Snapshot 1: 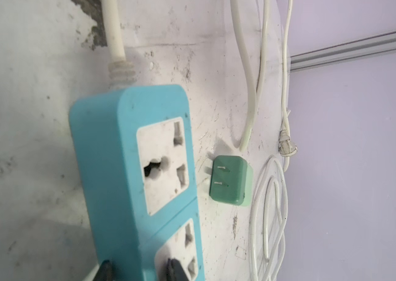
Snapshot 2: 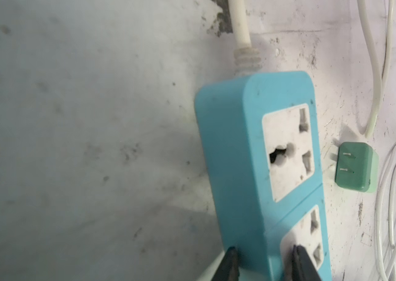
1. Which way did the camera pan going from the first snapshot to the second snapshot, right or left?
left
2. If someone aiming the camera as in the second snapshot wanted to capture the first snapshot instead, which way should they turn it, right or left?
right
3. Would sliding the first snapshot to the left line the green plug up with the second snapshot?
no
